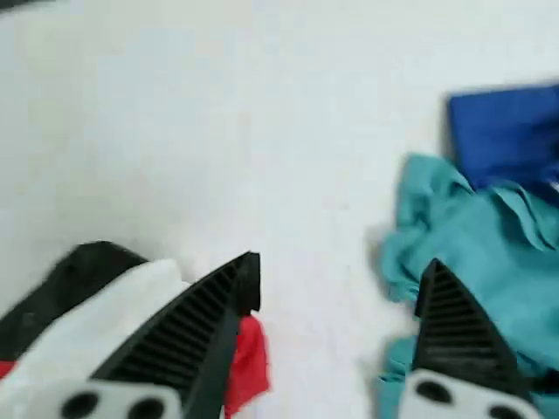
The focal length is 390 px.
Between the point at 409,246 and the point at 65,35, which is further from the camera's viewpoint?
the point at 65,35

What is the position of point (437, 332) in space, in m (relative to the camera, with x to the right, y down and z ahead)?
(0.037, 0.029, 0.092)

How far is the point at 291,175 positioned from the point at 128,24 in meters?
0.20

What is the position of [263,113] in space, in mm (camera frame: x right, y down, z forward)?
(-12, -73, 303)

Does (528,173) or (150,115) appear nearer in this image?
(528,173)

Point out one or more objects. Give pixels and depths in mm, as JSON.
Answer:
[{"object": "teal shirt", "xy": [472, 253], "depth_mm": 259}, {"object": "blue shirt", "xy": [507, 131], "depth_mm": 269}]

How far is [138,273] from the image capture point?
28.9cm

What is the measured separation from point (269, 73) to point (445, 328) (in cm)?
25.6

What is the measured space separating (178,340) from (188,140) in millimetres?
239

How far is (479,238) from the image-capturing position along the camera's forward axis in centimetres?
26.1

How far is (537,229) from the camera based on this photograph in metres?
0.25

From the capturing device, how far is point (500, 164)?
26.7cm

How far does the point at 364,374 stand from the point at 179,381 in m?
0.22

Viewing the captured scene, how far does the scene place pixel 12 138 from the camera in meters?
0.34

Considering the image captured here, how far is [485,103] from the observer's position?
0.27 meters

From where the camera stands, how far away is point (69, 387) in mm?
74

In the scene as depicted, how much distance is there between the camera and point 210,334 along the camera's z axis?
0.316ft
